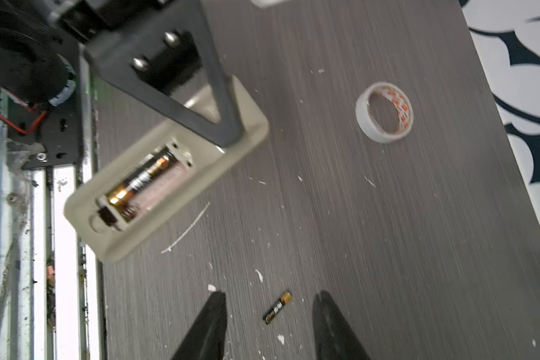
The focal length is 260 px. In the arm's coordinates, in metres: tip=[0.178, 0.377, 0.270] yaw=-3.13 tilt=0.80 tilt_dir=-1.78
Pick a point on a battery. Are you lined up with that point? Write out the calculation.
Battery: pixel (285, 299)
Going straight down, the gripper lands at: (222, 260)
Error right in the image ≈ 0.080 m
Error up in the image ≈ -0.044 m
Image right, in the arm's axes = (cos(yaw), sin(yaw)) = (cos(-3.13), sin(-3.13)) = (-1.000, -0.012)
Image up, in the arm's axes = (-sin(yaw), cos(yaw)) = (0.012, -1.000)
Move = error right · image right + error up · image up = 0.080 · (-1.000, -0.012) + (-0.044) · (0.012, -1.000) = (-0.081, 0.043) m
New position = tip + move = (0.178, 0.377) + (-0.081, 0.043) = (0.097, 0.420) m
Length of the move = √((-0.081)² + 0.043²) = 0.092 m
Lined up (within 0.02 m)? 0.092 ≥ 0.02, so no
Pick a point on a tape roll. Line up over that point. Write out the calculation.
Tape roll: pixel (381, 88)
Going straight down, the gripper lands at: (222, 260)
Error right in the image ≈ 0.249 m
Error up in the image ≈ 0.248 m
Image right, in the arm's axes = (cos(yaw), sin(yaw)) = (cos(-3.13), sin(-3.13)) = (-1.000, -0.012)
Image up, in the arm's axes = (-sin(yaw), cos(yaw)) = (0.012, -1.000)
Move = error right · image right + error up · image up = 0.249 · (-1.000, -0.012) + 0.248 · (0.012, -1.000) = (-0.246, -0.251) m
New position = tip + move = (0.178, 0.377) + (-0.246, -0.251) = (-0.068, 0.126) m
Length of the move = √((-0.246)² + (-0.251)²) = 0.351 m
Lined up already (within 0.02 m)? 0.351 ≥ 0.02, so no
